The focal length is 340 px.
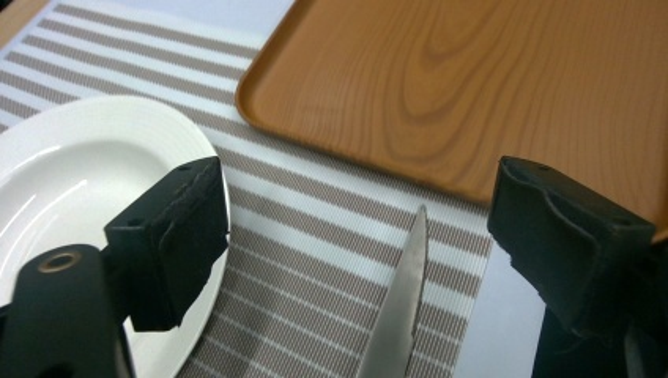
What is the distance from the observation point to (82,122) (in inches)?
9.06

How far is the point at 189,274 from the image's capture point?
8.0 centimetres

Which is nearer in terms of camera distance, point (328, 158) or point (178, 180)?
point (178, 180)

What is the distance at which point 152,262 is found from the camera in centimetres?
6.9

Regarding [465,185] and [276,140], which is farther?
[276,140]

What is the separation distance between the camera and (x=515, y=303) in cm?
16.9

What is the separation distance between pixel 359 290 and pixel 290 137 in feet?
0.345

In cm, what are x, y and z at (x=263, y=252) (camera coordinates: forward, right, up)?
(20.1, -4.1, -3.7)

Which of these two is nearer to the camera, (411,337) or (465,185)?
(411,337)

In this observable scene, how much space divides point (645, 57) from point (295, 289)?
0.863ft

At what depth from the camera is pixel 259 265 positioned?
198 mm

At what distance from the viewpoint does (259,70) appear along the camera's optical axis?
25.5 cm

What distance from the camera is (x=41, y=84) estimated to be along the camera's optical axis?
0.300m

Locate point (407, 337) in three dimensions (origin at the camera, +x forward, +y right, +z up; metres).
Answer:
(0.169, 0.036, -0.074)

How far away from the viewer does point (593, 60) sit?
22.3 cm

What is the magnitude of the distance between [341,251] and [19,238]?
0.671 ft

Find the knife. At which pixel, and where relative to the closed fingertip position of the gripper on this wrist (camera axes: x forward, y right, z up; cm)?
(399, 307), offset (6.8, 2.9, -6.6)

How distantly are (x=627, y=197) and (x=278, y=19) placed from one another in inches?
10.89
